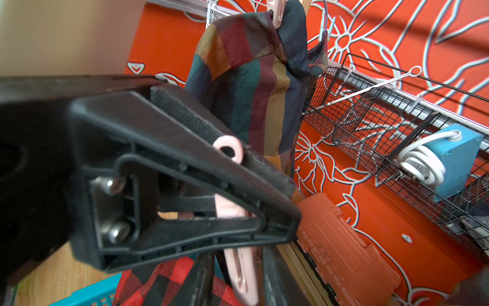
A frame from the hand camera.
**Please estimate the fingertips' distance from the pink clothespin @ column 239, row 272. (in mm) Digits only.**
16

